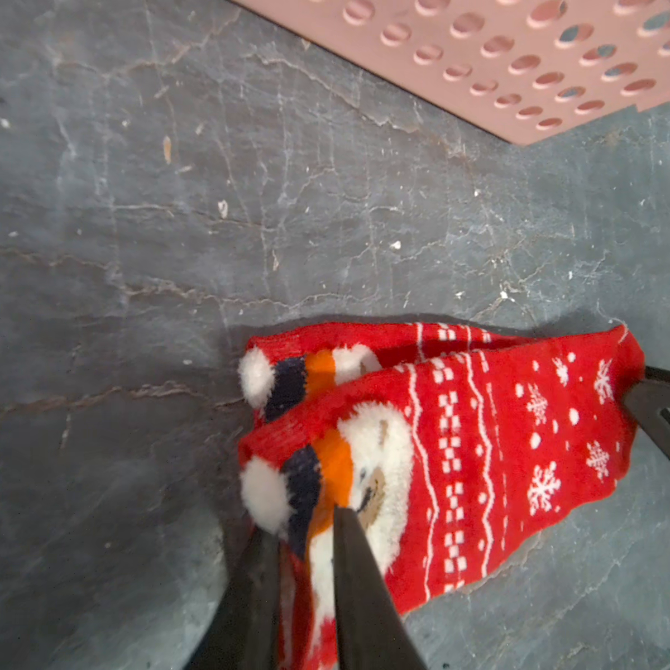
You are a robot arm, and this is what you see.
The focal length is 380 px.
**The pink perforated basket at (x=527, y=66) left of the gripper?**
nope

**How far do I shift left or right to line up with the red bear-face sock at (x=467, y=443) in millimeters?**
right by 64 mm

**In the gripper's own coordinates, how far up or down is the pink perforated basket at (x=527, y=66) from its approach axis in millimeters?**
up by 105 mm

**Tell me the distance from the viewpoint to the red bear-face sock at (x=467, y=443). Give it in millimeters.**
147 mm

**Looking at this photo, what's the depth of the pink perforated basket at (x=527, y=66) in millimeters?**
131 mm

